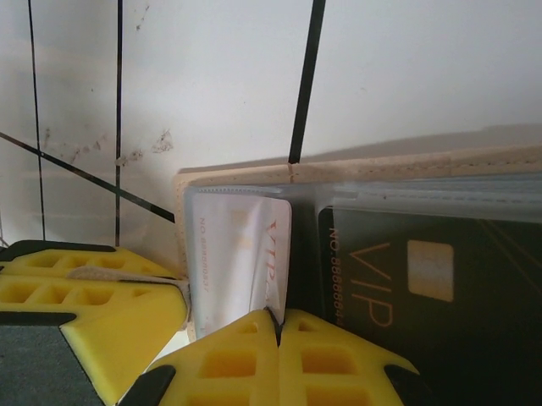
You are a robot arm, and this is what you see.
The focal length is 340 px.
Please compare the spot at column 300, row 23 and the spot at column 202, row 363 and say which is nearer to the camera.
spot at column 202, row 363
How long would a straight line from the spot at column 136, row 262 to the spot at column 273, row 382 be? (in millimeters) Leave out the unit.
96
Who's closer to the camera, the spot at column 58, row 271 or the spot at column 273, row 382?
spot at column 273, row 382
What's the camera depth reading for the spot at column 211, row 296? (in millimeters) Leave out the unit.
119
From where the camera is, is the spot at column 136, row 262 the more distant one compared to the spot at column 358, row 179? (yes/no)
Yes
